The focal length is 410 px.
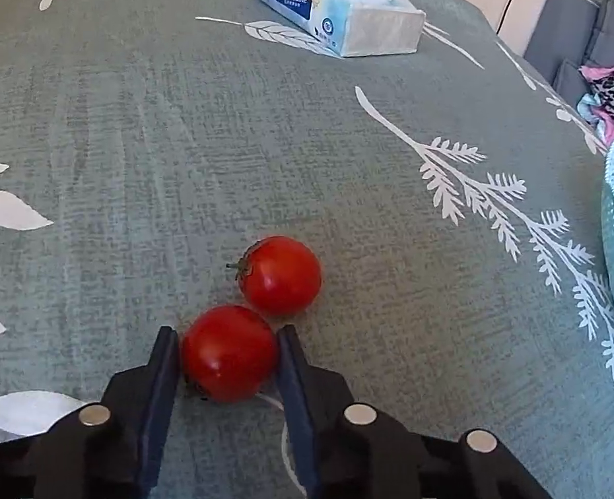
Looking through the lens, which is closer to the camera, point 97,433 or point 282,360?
point 97,433

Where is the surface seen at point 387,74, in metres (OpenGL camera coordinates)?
(0.062, 0.123, -0.269)

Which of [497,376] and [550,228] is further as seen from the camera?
[550,228]

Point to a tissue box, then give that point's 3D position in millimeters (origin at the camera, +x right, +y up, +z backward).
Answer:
(336, 3), at (27, 167, -244)

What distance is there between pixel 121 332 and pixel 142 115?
11.4 cm

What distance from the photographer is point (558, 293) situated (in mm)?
194

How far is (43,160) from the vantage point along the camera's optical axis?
150mm

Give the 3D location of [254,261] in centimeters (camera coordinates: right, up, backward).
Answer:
(-1.7, -0.4, -12.9)

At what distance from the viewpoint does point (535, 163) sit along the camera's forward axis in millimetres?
269

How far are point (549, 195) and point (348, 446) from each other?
9.92 inches

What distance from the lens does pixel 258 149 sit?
0.624 ft

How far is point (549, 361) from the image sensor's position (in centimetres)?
16.5

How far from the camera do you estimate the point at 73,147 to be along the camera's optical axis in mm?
159

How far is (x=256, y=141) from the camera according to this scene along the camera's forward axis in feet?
0.632

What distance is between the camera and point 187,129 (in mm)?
185

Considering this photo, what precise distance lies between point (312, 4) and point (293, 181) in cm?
16.6

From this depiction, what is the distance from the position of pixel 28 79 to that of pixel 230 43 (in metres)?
0.131

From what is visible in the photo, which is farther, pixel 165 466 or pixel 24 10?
pixel 24 10

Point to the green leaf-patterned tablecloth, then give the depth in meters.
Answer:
(98,142), 0.164 meters
